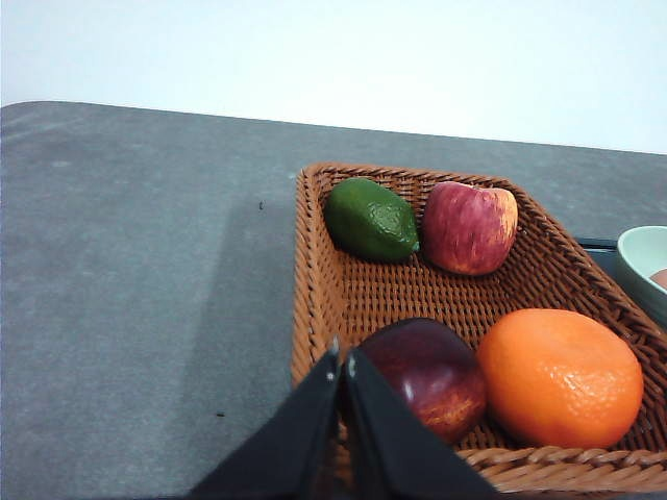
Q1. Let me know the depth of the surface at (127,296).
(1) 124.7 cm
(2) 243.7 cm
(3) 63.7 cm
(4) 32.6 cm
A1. 4

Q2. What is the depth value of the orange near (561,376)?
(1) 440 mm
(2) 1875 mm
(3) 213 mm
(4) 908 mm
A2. 3

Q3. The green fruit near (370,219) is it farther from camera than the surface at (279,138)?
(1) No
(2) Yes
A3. 1

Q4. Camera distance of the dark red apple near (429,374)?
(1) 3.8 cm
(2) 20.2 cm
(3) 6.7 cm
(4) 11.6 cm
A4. 2

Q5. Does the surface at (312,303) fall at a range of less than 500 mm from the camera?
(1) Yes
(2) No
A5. 1

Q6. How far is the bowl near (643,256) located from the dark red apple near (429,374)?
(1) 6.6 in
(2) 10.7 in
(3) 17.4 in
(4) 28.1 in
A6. 2

